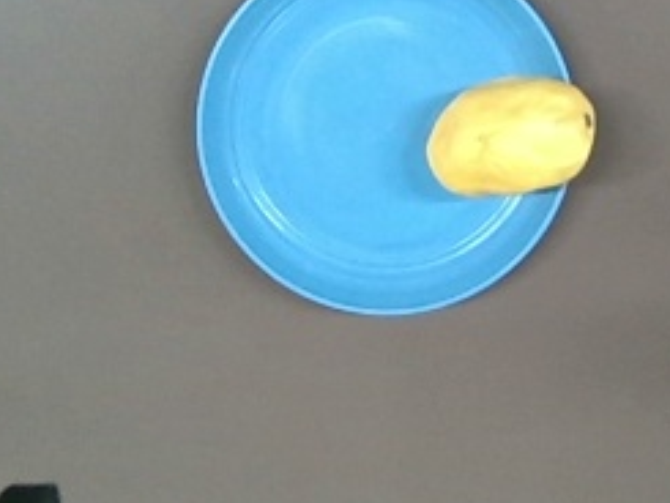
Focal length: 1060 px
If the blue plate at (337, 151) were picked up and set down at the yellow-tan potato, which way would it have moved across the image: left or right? right
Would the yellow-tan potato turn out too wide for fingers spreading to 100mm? no
